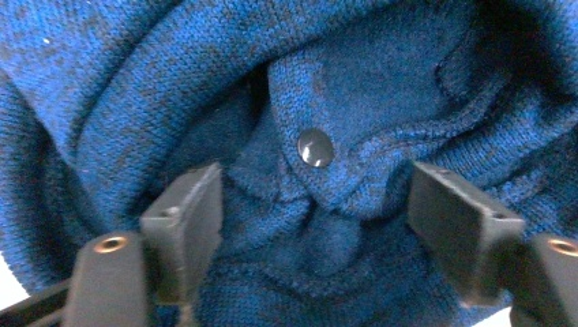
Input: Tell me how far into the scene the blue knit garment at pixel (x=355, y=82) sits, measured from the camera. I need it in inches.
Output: ~3.9 in.
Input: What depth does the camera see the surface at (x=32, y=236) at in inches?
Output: ~3.2 in.
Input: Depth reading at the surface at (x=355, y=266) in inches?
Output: ~3.6 in.
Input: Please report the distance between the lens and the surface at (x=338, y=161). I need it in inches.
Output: ~3.8 in.
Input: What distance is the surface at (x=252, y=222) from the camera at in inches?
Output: ~3.5 in.
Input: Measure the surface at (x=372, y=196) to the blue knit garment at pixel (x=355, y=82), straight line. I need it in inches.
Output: ~1.5 in.
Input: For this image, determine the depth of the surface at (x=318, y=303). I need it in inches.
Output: ~3.6 in.
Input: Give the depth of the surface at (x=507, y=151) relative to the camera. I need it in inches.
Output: ~3.4 in.
